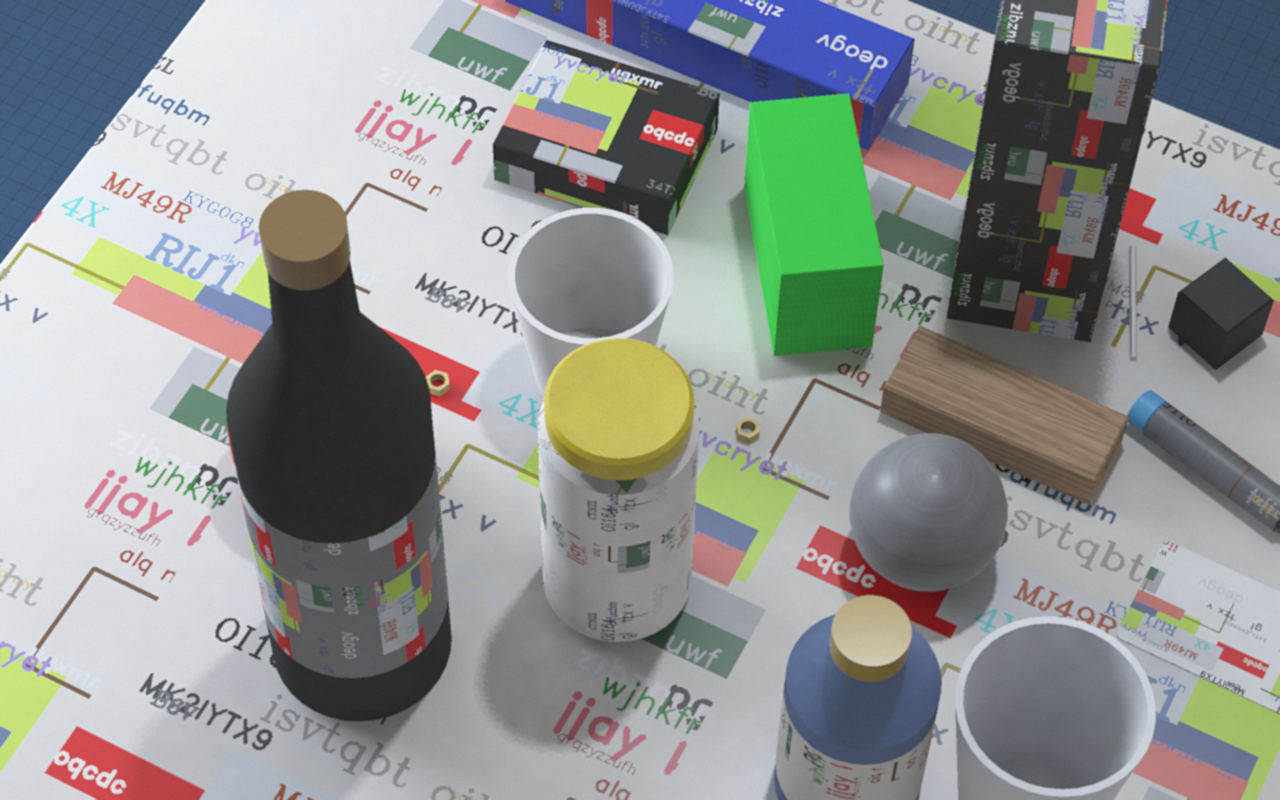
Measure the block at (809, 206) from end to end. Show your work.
Actual size ≈ 11.4 cm
Endpoints: (791, 99), (835, 349)
Size in the image = √((835 − 791)² + (349 − 99)²) = 254 px
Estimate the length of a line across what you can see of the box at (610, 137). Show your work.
Actual size ≈ 9.1 cm
Endpoints: (512, 106), (700, 166)
Size in the image = √((700 − 512)² + (166 − 106)²) = 197 px
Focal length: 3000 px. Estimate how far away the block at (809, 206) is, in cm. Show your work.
Depth = focal length × actual size / size in the image = 3000 × 11.4 / 254 = 134.6 cm
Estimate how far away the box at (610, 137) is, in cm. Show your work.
Depth = focal length × actual size / size in the image = 3000 × 9.1 / 197 = 138.6 cm
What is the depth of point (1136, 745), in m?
1.15
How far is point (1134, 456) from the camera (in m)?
1.32
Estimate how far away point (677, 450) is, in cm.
115.9
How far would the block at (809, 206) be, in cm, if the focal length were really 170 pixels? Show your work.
Depth = focal length × actual size / size in the image = 170 × 11.4 / 254 = 7.6 cm
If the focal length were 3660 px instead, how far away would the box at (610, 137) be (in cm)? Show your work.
Depth = focal length × actual size / size in the image = 3660 × 9.1 / 197 = 169.1 cm
